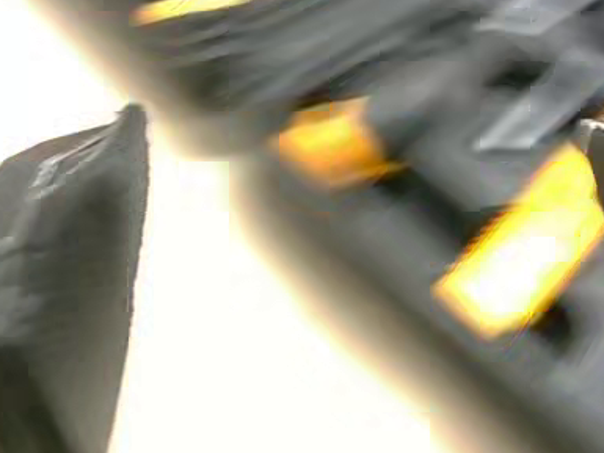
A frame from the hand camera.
What depth does the camera see the surface at (386, 47) at in cm? A rough figure will do.
about 19cm

What distance is the surface at (50, 182) from the camera at in cm? A rough figure will do.
about 7cm

What is the direct line distance between the surface at (50, 182) and the surface at (349, 192) in cm? A rough figure will do.
about 10cm

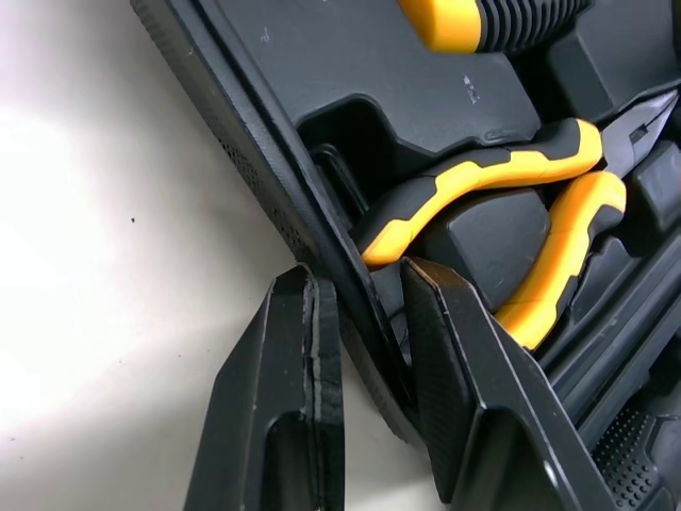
What depth does the camera see the surface at (464, 283) at in cm? A rough figure will do.
about 8cm

What distance is the surface at (306, 332) from the camera at in cm? A rough figure will do.
about 7cm

What is the direct line distance between the surface at (97, 72) and the surface at (27, 244) in cm? A rough figure will do.
about 4cm

